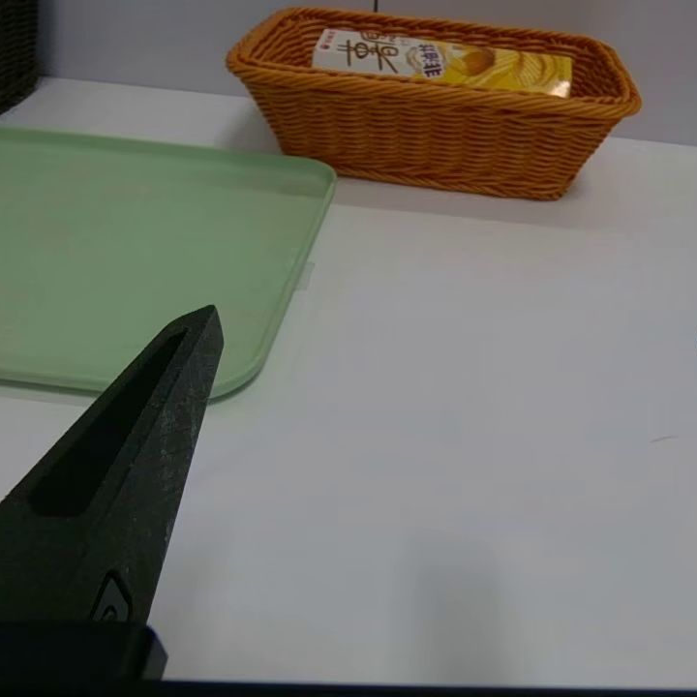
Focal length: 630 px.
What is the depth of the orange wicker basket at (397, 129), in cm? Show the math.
Real span ~ 25.7 cm
Edges: (246, 85), (617, 123)
Span in the image = sqrt((617 - 246)**2 + (123 - 85)**2) = 373 px
Distance from the camera = focal length * real span / span in the image = 630 * 25.7 / 373 = 43.4 cm
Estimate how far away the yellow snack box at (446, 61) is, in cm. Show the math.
Real span ~ 20.6 cm
Edges: (316, 46), (570, 77)
Span in the image = sqrt((570 - 316)**2 + (77 - 46)**2) = 256 px
Distance from the camera = focal length * real span / span in the image = 630 * 20.6 / 256 = 50.7 cm
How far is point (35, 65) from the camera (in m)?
0.581
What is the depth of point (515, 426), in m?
0.304
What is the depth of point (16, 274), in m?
0.361
